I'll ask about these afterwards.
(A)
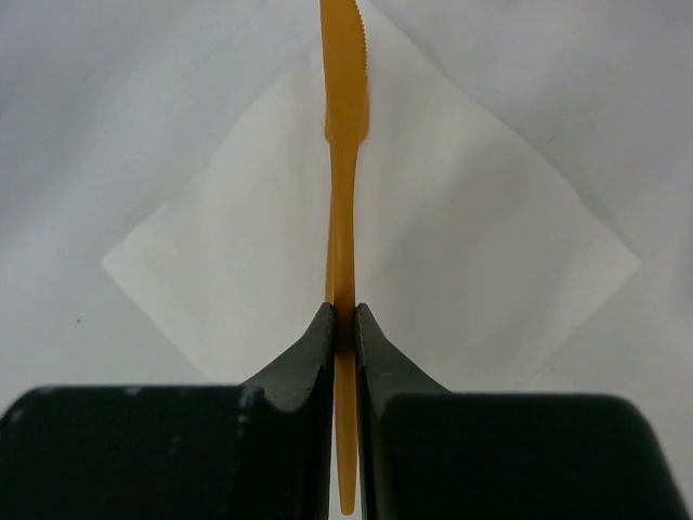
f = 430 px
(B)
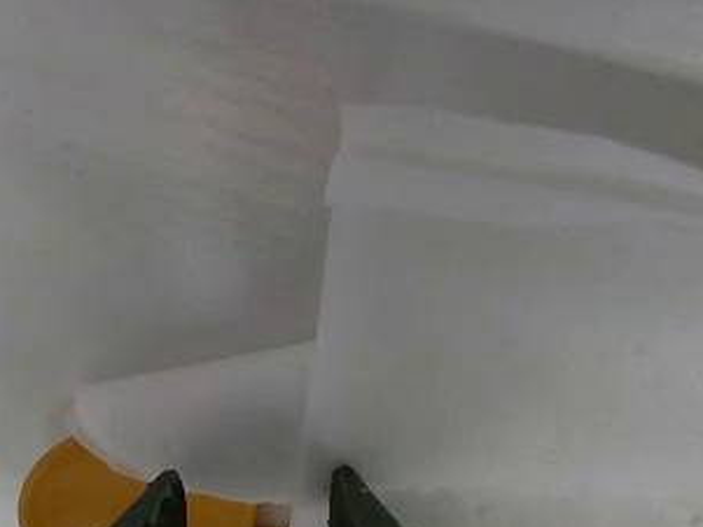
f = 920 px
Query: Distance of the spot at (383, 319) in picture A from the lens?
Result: 21 centimeters
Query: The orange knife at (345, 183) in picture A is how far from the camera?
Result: 15 centimeters
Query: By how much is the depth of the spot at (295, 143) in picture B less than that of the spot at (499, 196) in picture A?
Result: 8 centimeters
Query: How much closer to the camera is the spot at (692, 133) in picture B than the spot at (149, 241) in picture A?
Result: 12 centimeters
